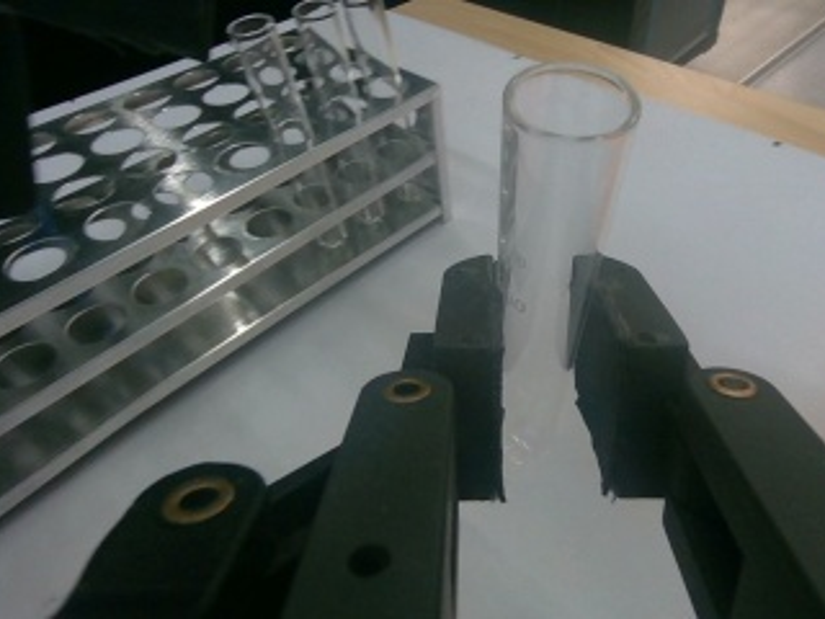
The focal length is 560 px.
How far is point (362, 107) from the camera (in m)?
0.226
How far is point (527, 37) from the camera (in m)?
0.496
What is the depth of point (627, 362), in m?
0.077
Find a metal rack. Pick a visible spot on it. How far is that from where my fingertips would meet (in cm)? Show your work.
Where the fingertips would meet: pixel (541, 342), depth ≈ 11.2 cm
Metal rack: pixel (101, 323), depth ≈ 19.1 cm
Ahead = object depth - fingertip depth = 19.1 - 11.2 = 7.9 cm
Right of the fingertips ≈ -14.5 cm
Down from the fingertips ≈ -0.2 cm
Total distance = √(ahead² + right² + down²) = √(7.9² + (-14.5)² + (-0.2)²) = 16.5 cm
